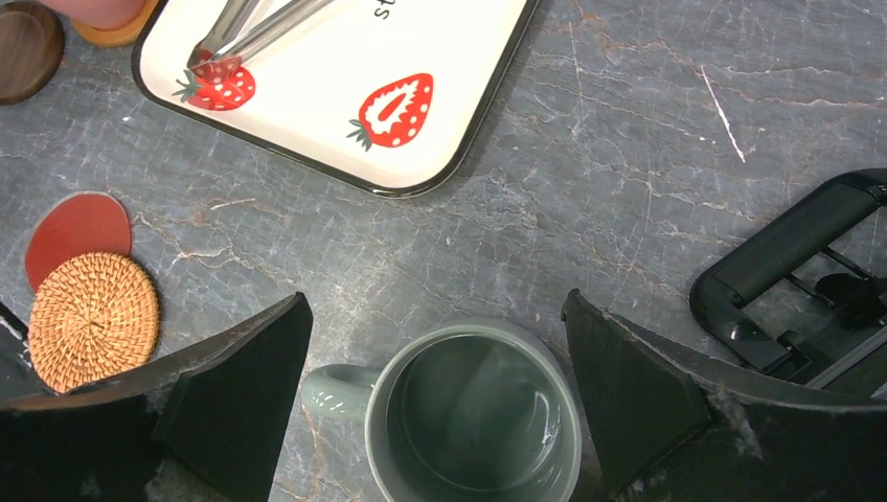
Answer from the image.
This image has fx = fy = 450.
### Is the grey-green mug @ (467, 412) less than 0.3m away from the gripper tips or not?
yes

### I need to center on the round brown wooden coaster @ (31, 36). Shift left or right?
left

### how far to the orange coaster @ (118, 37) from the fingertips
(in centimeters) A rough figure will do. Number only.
37

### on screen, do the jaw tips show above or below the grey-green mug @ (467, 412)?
above

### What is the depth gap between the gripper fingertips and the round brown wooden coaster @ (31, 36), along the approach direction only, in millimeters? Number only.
285

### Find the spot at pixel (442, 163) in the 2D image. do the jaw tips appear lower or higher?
lower

